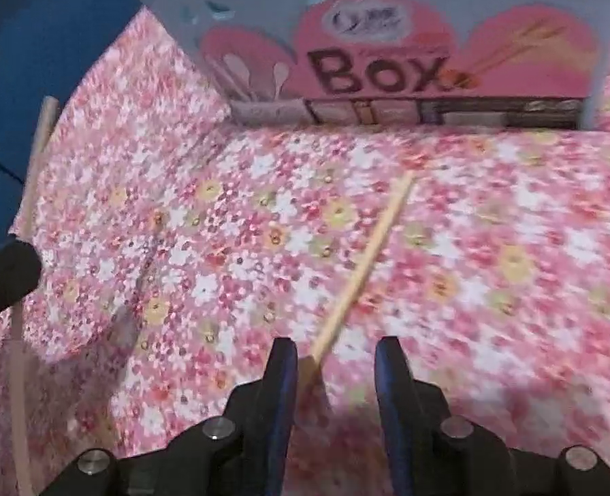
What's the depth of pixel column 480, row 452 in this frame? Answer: About 2.7 inches
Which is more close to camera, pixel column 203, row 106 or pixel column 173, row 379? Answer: Pixel column 173, row 379
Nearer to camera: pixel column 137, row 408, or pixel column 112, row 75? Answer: Pixel column 137, row 408
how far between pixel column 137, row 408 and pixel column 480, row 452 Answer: About 5.6 inches
